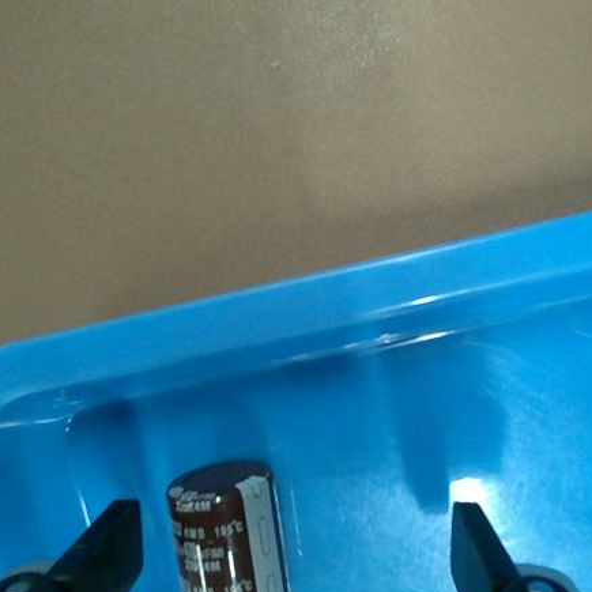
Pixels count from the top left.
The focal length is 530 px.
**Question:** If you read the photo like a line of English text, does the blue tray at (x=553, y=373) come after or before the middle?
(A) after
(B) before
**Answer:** (A) after

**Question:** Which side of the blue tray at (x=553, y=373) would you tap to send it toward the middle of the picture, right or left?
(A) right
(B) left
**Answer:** (A) right

